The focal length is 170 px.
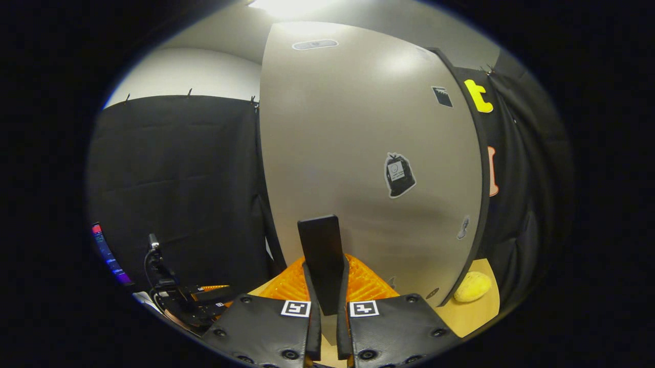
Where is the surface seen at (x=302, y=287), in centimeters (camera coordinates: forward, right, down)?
(8.9, -1.7, 7.5)

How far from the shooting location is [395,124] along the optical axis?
0.134 metres

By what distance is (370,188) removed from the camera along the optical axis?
147mm

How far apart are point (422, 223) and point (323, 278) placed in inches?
4.31

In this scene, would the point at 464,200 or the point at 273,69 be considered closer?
the point at 464,200

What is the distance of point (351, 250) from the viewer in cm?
15.9

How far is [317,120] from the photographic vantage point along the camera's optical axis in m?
0.153

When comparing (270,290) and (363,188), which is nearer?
(270,290)

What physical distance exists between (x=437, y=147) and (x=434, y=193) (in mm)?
50

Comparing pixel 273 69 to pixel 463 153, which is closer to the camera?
pixel 463 153

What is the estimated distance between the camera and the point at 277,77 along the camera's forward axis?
0.521 ft

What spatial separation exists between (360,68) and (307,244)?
0.207 meters

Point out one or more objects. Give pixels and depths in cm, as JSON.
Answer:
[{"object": "cabinet door", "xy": [357, 128], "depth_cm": 14.4}, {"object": "door handle", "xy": [321, 256], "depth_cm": 12.1}]

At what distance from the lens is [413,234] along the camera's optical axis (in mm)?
141

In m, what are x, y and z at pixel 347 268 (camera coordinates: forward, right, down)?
(0.115, 0.015, 0.073)

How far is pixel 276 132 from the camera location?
0.166m

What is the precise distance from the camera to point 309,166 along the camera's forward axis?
160 mm

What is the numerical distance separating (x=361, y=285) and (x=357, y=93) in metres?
0.190
